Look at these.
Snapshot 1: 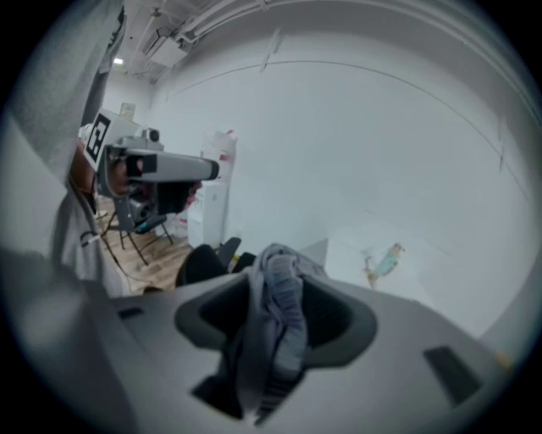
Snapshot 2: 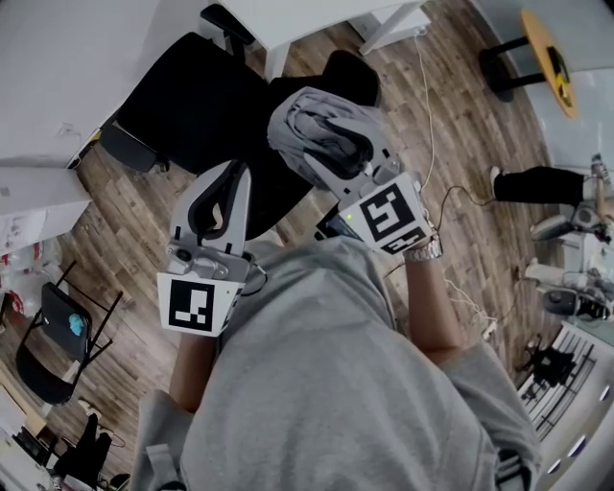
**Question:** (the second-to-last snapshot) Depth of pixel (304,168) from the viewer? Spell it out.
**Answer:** Ninety-four centimetres.

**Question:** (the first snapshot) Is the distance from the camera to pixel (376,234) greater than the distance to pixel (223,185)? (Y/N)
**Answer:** N.

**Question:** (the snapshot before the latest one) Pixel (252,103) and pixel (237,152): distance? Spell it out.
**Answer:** Fifty centimetres.

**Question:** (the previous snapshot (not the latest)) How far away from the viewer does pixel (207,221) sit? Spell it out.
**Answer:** One hundred twenty-six centimetres.

